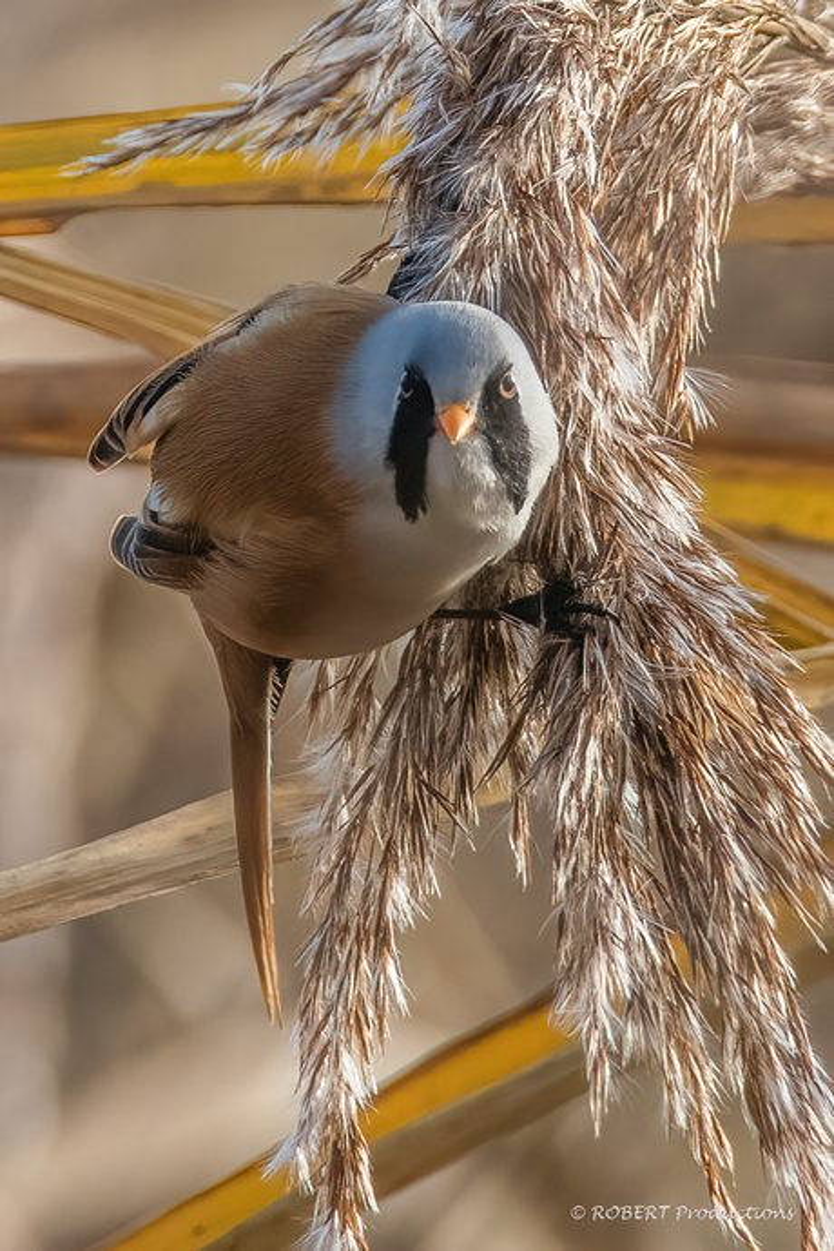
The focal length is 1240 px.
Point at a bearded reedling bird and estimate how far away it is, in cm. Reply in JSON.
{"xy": [323, 497], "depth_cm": 16.6}
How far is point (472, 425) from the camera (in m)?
0.155
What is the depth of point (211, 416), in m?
0.181
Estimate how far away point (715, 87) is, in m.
0.195
